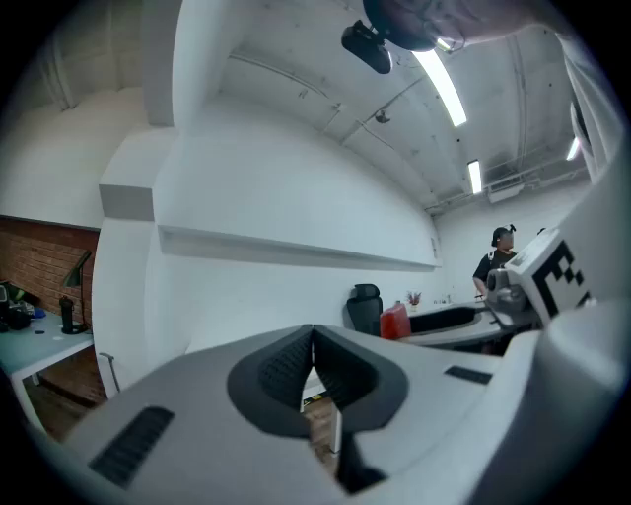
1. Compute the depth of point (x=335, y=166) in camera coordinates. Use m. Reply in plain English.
The distance from the camera to point (x=335, y=166) is 1.577 meters.
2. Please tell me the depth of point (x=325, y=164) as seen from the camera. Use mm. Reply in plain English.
The camera sees point (x=325, y=164) at a depth of 1493 millimeters.
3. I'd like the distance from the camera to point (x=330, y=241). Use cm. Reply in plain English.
Point (x=330, y=241) is at a depth of 129.5 centimeters.
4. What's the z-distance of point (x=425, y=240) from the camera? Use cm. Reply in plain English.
In camera coordinates, point (x=425, y=240) has a depth of 279.6 centimeters.
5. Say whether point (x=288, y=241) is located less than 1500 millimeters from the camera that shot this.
yep
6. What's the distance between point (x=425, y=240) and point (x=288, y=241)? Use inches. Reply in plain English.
The distance from point (x=425, y=240) to point (x=288, y=241) is 122.5 inches.
